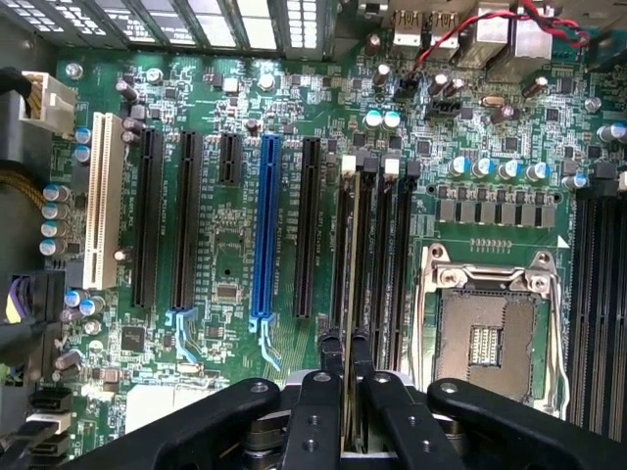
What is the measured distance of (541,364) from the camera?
0.653 ft

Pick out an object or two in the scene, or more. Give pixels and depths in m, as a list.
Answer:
- metal socket (485,334): 0.197 m
- ram (350,255): 0.196 m
- board (226,246): 0.199 m

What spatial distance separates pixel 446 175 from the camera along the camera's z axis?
199 mm

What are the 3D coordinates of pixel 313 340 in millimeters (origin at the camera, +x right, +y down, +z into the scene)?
(1, 52, 199)

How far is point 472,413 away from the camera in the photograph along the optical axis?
93 mm

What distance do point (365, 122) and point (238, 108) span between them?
0.217 feet

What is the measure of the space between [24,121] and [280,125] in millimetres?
125

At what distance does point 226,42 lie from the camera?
19.0cm

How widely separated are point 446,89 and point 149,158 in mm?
153

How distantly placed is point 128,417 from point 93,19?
0.189 metres

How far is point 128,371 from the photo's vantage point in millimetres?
199

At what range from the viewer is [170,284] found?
19.9cm

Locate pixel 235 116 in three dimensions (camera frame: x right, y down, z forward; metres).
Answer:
(-0.040, -0.064, 0.199)

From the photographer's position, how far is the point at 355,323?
7.69 inches

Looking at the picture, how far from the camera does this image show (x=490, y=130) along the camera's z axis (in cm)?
20.0
